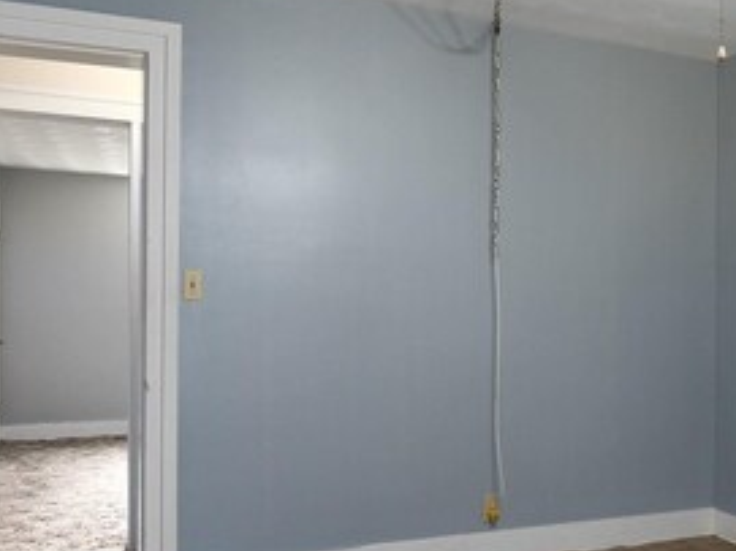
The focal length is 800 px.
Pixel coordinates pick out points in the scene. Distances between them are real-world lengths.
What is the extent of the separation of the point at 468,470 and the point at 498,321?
0.70m

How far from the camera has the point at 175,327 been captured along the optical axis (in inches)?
125

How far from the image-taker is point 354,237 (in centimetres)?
346

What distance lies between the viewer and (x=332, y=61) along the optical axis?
345cm

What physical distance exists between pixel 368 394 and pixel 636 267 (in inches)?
60.7

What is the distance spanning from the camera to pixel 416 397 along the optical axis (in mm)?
3517

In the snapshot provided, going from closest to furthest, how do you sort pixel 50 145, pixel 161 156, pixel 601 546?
pixel 161 156
pixel 601 546
pixel 50 145

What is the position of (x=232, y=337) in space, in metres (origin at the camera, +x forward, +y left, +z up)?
(3.25, 0.53, -0.26)

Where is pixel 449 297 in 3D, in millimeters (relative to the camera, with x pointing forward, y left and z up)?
(3590, -378, -105)

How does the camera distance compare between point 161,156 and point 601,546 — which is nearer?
point 161,156

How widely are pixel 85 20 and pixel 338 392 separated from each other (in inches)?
67.8

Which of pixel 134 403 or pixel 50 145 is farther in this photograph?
pixel 50 145

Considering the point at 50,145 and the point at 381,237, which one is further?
the point at 50,145

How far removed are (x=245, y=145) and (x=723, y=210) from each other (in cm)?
246

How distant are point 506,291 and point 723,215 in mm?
1311

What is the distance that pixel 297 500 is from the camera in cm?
331

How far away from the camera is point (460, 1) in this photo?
3524 millimetres

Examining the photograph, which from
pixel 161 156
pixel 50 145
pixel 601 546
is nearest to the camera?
pixel 161 156

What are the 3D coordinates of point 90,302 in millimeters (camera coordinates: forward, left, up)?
(7788, 2591, -279)

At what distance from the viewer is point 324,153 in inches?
135

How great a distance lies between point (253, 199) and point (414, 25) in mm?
1066

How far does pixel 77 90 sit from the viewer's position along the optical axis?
400 cm

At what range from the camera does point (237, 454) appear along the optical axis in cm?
323
